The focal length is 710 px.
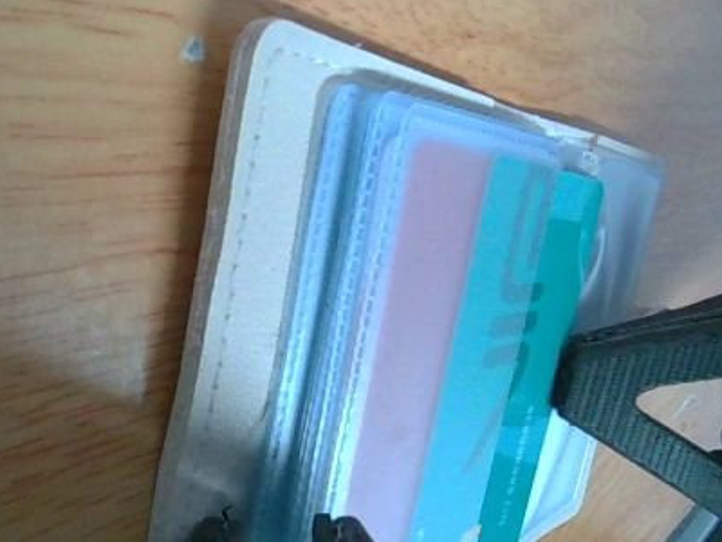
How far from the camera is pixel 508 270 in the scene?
0.397 ft

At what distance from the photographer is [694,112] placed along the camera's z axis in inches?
8.86

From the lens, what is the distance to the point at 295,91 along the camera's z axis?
0.269ft

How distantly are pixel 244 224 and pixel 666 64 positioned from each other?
6.11 inches

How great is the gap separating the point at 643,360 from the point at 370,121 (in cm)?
9.2

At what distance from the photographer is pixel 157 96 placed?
0.073 meters

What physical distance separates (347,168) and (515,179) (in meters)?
0.038

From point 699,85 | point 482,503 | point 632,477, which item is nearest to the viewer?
point 482,503

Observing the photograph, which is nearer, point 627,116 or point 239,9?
point 239,9

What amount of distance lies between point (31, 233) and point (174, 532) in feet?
0.137

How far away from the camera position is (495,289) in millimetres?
119

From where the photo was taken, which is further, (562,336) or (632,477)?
(632,477)

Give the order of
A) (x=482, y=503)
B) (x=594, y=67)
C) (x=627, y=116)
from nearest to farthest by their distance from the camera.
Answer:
(x=482, y=503) < (x=594, y=67) < (x=627, y=116)

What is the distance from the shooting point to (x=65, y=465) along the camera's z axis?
2.90 inches

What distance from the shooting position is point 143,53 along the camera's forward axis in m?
0.071

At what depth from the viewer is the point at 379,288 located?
93 millimetres

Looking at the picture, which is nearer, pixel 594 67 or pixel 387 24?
pixel 387 24

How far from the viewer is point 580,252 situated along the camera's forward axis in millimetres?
149

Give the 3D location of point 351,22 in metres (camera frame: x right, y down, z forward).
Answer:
(-0.002, -0.033, 0.095)

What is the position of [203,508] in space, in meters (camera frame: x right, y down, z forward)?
(-0.020, 0.030, 0.087)

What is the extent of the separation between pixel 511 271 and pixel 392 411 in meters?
0.035

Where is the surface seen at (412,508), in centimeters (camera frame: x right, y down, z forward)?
(0.8, 3.9, 11.6)

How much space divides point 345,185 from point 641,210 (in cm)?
11.9
